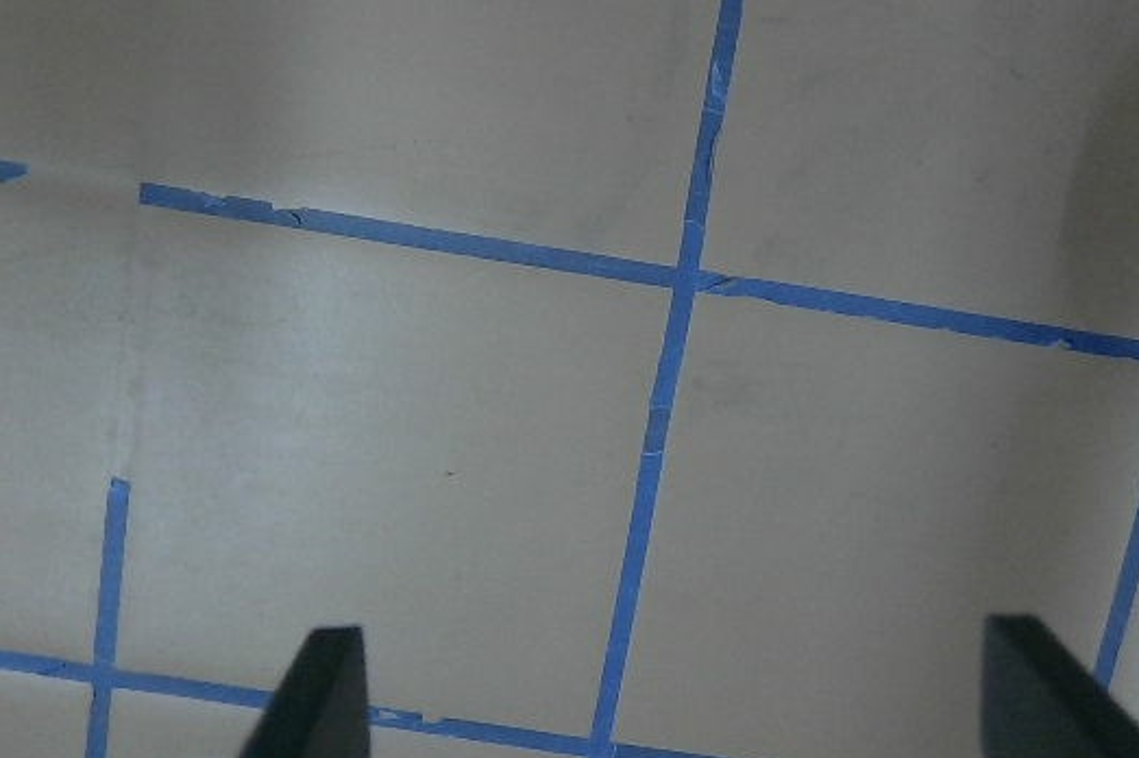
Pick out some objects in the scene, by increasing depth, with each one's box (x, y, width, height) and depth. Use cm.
1. blue tape strip: [113, 671, 157, 39]; 49.4 cm
2. blue tape strip: [370, 708, 218, 50]; 49.6 cm

